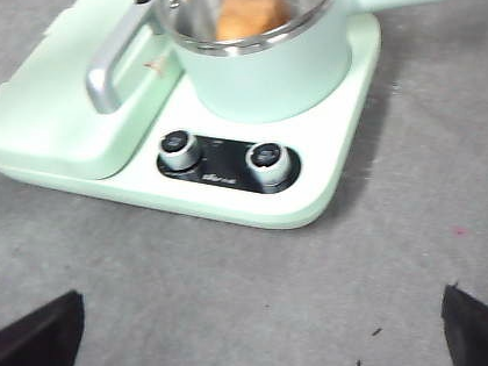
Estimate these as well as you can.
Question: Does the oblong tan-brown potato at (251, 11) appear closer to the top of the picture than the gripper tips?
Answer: Yes.

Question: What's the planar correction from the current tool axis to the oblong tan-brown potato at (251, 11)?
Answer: Move 9 millimeters left and 46 millimeters up.

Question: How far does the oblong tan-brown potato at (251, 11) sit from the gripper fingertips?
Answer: That's about 350 millimeters.

